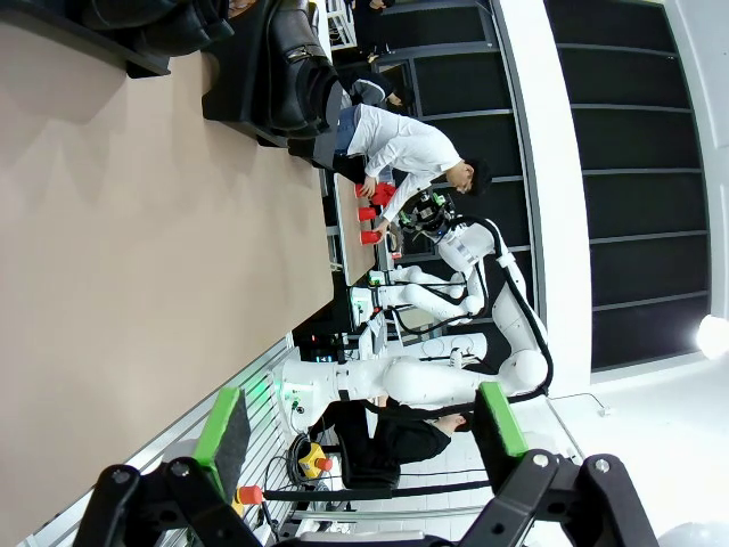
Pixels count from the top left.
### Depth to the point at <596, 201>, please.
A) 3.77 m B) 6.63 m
A

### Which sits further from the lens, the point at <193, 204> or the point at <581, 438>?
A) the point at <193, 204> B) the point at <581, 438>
B

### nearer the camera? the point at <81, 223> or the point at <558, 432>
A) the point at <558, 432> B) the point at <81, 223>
B

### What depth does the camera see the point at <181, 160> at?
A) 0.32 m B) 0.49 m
B

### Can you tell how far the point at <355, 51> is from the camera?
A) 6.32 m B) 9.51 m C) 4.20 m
C

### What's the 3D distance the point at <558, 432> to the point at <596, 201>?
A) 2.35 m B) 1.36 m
A

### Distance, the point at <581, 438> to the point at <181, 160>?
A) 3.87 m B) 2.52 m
A

